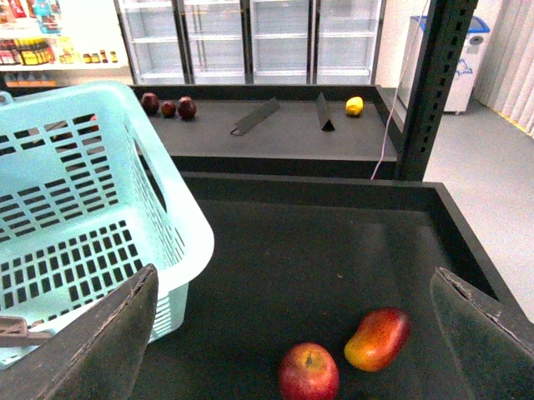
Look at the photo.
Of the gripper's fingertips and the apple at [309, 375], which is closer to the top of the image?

The gripper's fingertips are nearer the top of the image than the apple at [309, 375].

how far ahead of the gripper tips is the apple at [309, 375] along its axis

Along the gripper's pointing direction, the apple at [309, 375] lies ahead of the fingertips by 16.9 centimeters.

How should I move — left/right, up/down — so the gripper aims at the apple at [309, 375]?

To line the gripper up with the apple at [309, 375], it should move 4.3 centimeters right and 31.5 centimeters down.

